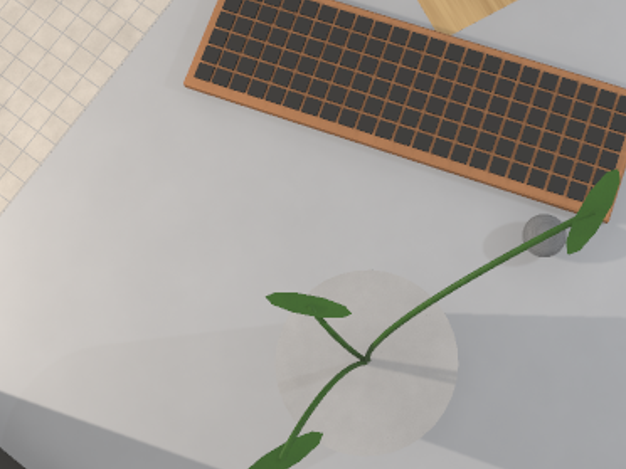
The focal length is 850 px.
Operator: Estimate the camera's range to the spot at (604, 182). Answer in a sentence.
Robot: I'd say 44.1 centimetres.
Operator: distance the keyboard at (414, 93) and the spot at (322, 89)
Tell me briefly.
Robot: 9.0 centimetres or so.
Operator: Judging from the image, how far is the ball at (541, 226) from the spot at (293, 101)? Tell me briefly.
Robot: ~26.7 centimetres
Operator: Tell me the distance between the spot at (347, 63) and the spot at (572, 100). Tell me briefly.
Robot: Around 22.1 centimetres, point to point.
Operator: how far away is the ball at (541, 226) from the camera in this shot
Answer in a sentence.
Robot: The camera is 75.2 centimetres from the ball at (541, 226).
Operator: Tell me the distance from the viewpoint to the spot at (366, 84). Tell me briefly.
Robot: About 82.5 centimetres.
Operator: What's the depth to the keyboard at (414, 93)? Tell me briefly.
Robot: Close to 81.5 centimetres.
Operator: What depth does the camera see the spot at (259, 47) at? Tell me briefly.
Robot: Approximately 84.9 centimetres.
